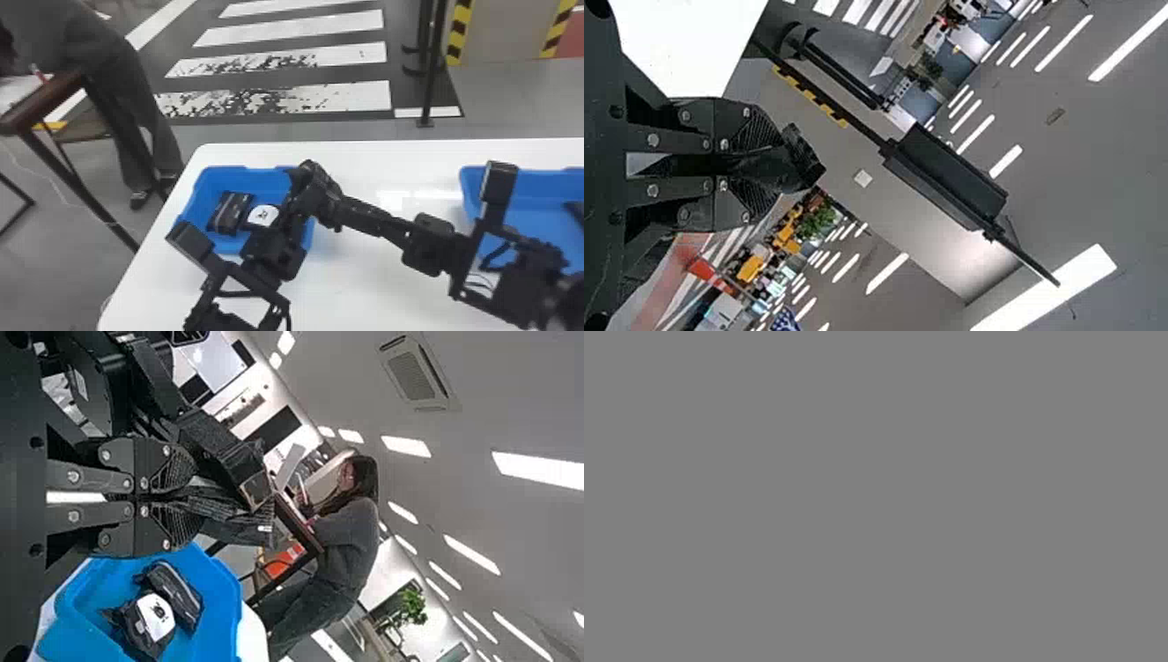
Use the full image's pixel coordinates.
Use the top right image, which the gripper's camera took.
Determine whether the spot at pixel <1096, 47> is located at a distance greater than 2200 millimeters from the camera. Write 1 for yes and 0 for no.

1

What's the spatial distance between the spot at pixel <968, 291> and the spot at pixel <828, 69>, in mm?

Straight line: 2245 millimeters.

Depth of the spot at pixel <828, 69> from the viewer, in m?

Approximately 2.377 meters.

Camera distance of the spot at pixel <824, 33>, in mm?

The camera is 2793 millimeters from the spot at pixel <824, 33>.

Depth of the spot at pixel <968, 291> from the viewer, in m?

The camera is 2.623 meters from the spot at pixel <968, 291>.

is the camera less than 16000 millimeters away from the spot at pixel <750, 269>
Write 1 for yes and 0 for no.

1

